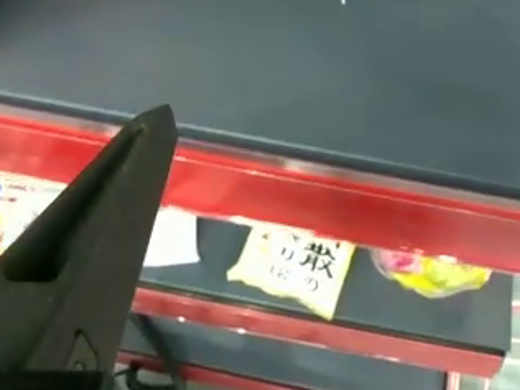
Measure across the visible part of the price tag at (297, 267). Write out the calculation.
True span ≈ 12.6 cm
Edges: (242, 249), (343, 282)
Span in pixels = sqrt((343 - 242)^2 + (282 - 249)^2) = 106 px
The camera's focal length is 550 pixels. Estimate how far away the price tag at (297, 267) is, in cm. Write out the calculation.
Depth = focal length * true span / span in pixels = 550 * 12.6 / 106 = 65.4 cm
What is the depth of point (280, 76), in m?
0.284
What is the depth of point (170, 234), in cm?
65.4
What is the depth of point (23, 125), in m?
0.270
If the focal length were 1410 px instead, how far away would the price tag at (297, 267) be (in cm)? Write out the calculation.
Depth = focal length * true span / span in pixels = 1410 * 12.6 / 106 = 167.6 cm
